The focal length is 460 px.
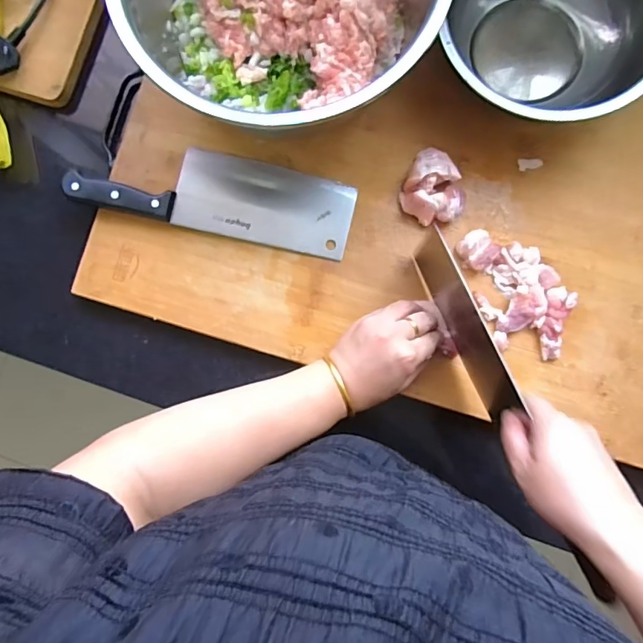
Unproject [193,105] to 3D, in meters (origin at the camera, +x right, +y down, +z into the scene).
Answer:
(-0.099, -0.168, 0.349)

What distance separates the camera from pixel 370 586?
16.9 centimetres

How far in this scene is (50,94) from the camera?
1.523 feet

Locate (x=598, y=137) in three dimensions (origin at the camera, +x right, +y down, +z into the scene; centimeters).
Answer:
(26.7, -17.9, 45.9)

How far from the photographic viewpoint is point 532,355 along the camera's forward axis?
17.51 inches

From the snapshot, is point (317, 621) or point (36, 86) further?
point (36, 86)

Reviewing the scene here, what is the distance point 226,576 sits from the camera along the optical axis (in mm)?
164

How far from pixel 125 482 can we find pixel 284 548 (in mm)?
125

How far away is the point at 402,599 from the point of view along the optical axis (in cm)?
16.5

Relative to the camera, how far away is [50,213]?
1.508 ft

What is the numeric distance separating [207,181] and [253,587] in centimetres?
38.1

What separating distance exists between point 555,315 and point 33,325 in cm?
51.4

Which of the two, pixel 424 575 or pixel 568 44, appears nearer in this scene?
pixel 424 575

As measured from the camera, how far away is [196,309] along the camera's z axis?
447mm

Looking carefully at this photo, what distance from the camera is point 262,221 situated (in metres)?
0.451

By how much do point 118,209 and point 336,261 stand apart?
0.226m

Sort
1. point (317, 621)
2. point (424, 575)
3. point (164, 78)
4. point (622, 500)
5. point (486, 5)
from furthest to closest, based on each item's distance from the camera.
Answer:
1. point (486, 5)
2. point (164, 78)
3. point (622, 500)
4. point (424, 575)
5. point (317, 621)

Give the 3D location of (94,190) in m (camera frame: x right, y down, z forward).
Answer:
(-0.221, -0.128, 0.435)

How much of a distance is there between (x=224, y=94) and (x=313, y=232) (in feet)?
0.508

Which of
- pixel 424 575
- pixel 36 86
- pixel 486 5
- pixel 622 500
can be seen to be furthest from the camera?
pixel 36 86

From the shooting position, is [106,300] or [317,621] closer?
[317,621]

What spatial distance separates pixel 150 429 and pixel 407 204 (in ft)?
1.005

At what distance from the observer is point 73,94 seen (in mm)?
480
